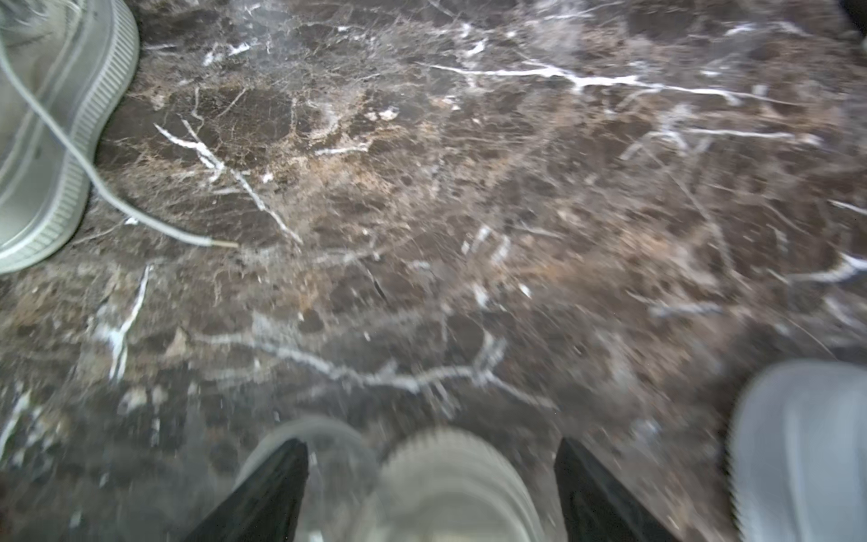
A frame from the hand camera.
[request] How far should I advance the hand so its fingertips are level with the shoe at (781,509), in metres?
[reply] about 0.025 metres
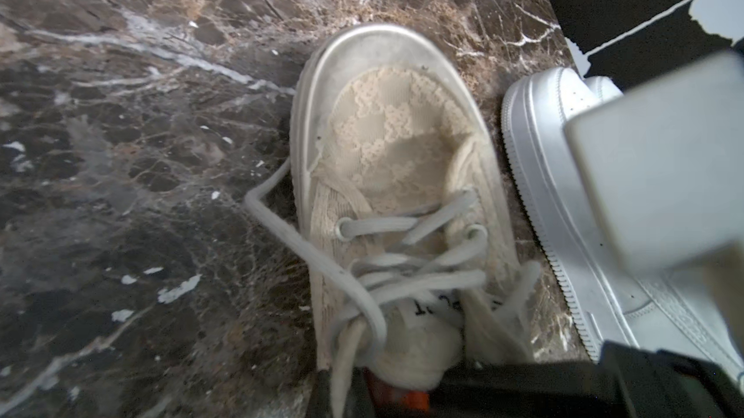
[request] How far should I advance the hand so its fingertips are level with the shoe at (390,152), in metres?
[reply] about 0.070 metres
